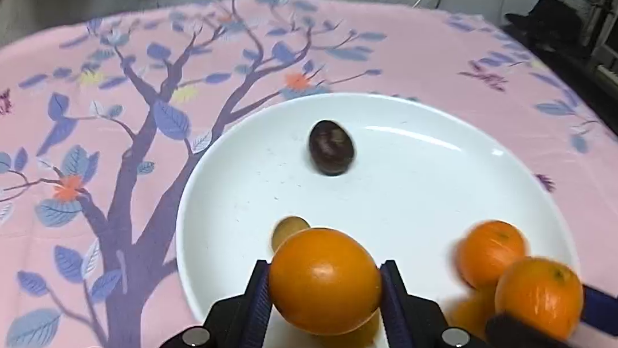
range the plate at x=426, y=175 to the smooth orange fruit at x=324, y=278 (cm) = 18.9
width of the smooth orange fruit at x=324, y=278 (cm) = 3.6
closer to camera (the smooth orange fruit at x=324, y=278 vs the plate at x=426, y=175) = smooth orange fruit
